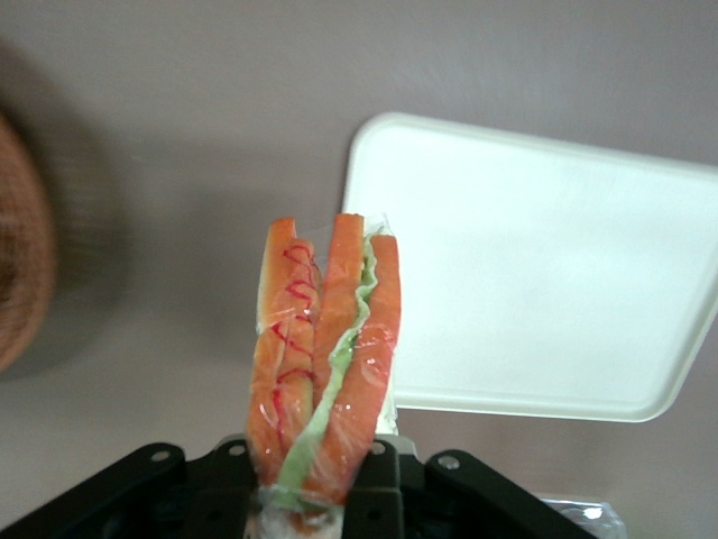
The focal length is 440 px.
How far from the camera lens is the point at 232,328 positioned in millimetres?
394

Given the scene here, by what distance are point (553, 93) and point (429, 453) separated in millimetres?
370

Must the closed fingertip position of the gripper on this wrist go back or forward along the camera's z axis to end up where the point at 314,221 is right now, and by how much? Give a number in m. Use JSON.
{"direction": "forward", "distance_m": 0.203}

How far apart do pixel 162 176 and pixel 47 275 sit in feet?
0.352

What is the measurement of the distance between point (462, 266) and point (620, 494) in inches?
14.79

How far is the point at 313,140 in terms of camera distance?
34.3 cm

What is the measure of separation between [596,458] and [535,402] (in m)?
0.122

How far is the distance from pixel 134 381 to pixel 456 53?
1.303 ft

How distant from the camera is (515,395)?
45.3 centimetres

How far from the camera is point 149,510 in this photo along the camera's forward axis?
98mm

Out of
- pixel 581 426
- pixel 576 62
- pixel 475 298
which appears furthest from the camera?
pixel 581 426

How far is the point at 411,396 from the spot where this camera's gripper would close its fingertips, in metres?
0.289

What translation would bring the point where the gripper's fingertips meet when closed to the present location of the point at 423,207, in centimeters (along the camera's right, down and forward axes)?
(6.4, -11.0, 20.6)

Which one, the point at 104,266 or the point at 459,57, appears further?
the point at 104,266

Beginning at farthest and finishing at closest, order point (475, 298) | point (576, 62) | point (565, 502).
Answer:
point (565, 502)
point (475, 298)
point (576, 62)

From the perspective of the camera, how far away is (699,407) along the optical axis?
1.591 feet

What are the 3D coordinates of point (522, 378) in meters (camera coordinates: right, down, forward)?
(0.164, 0.106, 0.446)

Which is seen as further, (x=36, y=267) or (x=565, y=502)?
(x=565, y=502)

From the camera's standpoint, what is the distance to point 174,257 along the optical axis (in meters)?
0.365

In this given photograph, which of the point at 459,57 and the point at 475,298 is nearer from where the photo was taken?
the point at 459,57

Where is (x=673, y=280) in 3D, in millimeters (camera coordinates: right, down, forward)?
(304, 5, 422)

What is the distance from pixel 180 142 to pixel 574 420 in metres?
0.477

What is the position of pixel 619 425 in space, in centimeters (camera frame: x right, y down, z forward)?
(28.8, 16.7, 48.3)

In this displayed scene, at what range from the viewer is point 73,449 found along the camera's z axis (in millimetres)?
424

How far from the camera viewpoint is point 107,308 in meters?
0.374

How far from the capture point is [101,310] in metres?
0.375

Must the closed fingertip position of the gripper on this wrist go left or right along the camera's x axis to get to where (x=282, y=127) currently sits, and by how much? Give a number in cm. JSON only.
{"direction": "left", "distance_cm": 5.0}
